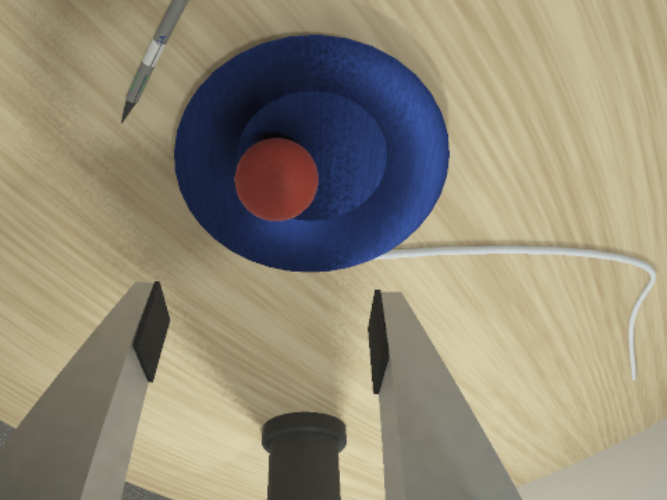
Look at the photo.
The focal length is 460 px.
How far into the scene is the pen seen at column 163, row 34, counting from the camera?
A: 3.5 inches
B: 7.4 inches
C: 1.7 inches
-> B: 7.4 inches
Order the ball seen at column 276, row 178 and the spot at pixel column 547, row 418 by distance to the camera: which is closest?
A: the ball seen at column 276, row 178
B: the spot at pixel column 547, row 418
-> A: the ball seen at column 276, row 178
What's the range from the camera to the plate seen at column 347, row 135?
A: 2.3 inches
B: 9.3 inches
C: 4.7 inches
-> B: 9.3 inches
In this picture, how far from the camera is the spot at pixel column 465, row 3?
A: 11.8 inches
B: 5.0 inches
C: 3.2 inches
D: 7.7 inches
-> D: 7.7 inches
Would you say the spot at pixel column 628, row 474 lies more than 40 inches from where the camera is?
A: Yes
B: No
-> B: No
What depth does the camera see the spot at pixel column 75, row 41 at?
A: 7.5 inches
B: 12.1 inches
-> A: 7.5 inches
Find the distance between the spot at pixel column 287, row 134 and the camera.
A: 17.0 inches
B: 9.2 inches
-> B: 9.2 inches
